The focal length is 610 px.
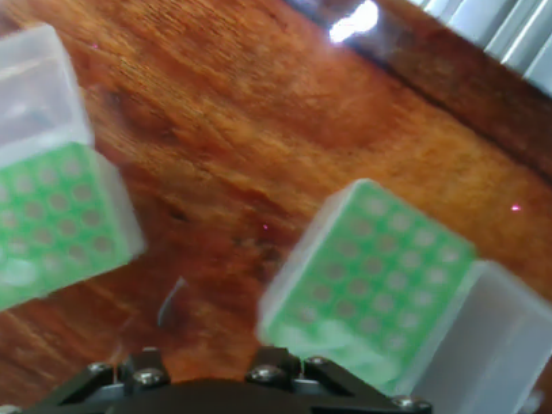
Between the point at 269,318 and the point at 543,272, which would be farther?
the point at 543,272

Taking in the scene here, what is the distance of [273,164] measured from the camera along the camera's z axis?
20.82 inches

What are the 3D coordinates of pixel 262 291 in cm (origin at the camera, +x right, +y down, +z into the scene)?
(-1.2, 7.1, 52.3)

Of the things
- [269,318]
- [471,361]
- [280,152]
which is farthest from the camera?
[280,152]

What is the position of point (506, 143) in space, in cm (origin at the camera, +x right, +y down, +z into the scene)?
(19.6, -5.5, 54.7)

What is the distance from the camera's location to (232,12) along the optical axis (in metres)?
0.530

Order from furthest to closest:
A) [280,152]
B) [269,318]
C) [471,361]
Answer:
[280,152] > [471,361] > [269,318]

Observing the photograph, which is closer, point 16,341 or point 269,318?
point 269,318

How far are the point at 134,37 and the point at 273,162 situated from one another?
16.3 centimetres

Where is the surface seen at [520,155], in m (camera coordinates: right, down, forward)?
(0.207, -0.044, 0.547)

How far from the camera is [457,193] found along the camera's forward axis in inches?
21.31

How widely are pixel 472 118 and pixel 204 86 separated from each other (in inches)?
9.17

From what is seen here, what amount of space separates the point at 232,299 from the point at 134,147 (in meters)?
0.155

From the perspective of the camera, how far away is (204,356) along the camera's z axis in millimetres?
518

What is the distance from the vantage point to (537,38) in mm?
555

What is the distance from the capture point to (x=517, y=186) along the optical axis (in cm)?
54.6

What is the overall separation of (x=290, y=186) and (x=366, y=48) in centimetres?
13.8

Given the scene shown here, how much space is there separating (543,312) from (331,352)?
0.574ft

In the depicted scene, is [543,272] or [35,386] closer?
[35,386]

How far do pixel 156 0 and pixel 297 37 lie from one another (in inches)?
5.02

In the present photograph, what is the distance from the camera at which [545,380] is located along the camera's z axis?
54.2cm

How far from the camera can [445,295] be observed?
0.400 metres

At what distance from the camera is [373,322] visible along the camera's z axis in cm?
39.5
